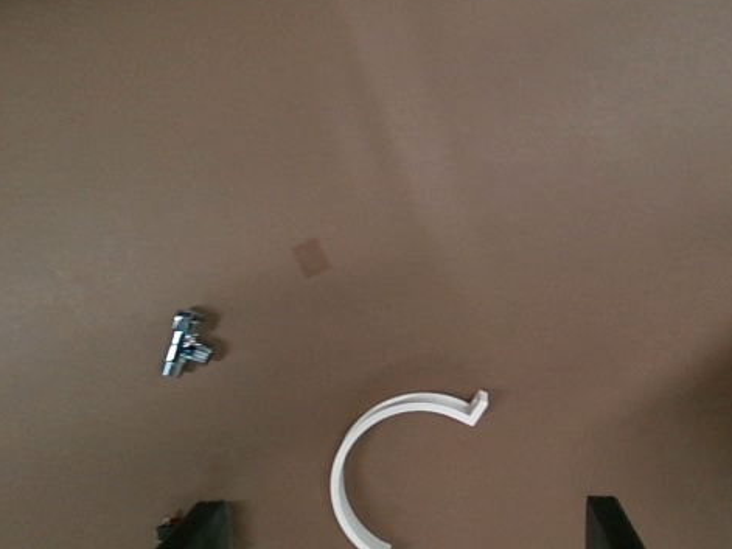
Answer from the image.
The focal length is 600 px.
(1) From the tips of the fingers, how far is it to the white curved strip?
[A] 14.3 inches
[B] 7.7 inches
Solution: A
